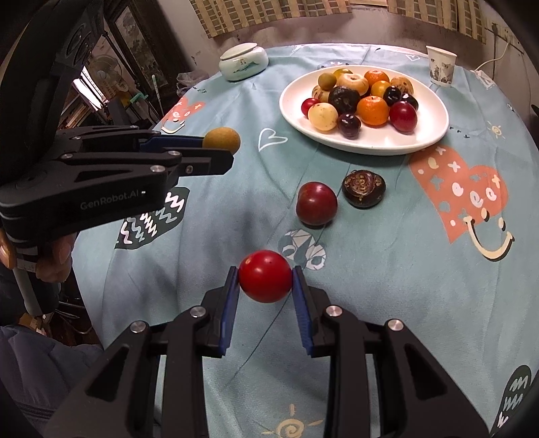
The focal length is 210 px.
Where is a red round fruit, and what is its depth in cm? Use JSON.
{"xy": [264, 273], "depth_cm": 10.6}
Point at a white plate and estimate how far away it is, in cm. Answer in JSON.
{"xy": [384, 140], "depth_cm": 21.2}
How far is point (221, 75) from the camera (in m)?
0.516
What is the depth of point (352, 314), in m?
0.073
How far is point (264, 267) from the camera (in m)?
0.107
